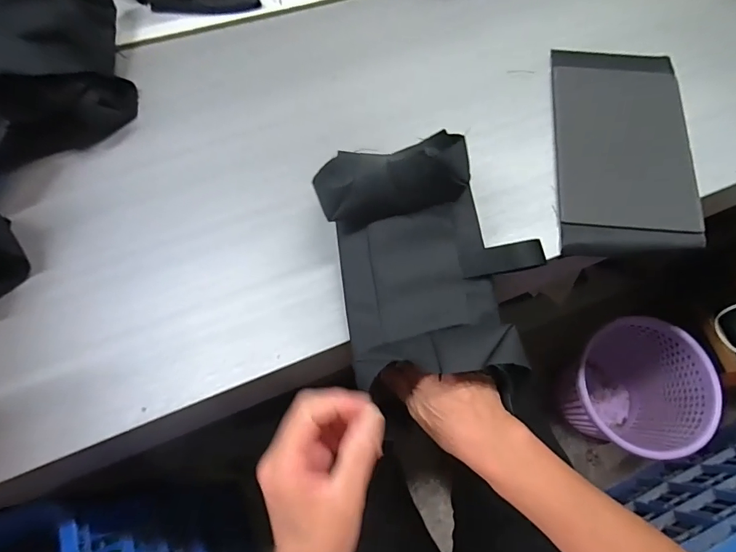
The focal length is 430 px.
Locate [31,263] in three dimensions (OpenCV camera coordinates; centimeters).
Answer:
(-34.2, -1.3, 47.5)

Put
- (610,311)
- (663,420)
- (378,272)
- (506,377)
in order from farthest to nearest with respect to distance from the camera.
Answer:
1. (610,311)
2. (663,420)
3. (378,272)
4. (506,377)

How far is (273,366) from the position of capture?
43.4 cm

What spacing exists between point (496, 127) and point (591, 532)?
1.383ft

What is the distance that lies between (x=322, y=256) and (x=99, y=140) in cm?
31.2

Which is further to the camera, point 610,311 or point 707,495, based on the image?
point 610,311

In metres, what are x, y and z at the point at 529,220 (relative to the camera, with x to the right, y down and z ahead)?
(0.179, -0.061, 0.465)

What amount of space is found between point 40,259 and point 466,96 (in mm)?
505

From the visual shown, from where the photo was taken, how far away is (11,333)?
18.10 inches

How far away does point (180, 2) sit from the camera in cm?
58.6

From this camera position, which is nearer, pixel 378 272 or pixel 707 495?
pixel 378 272

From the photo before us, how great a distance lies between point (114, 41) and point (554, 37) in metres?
0.55

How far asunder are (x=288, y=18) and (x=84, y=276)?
394 mm

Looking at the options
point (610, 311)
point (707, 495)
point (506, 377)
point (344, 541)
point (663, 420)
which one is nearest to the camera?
point (344, 541)

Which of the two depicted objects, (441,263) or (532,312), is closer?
(441,263)

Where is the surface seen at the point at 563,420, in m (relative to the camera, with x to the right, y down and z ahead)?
(0.493, 0.362, 1.054)

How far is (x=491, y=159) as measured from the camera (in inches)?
19.65

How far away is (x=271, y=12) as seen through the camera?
1.919 feet

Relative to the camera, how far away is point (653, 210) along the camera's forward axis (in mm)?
445

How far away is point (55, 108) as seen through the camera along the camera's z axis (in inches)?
19.03

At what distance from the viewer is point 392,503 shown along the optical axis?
1.658 feet

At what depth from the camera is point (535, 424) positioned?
1.08 m

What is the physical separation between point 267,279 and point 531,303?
2.244 feet
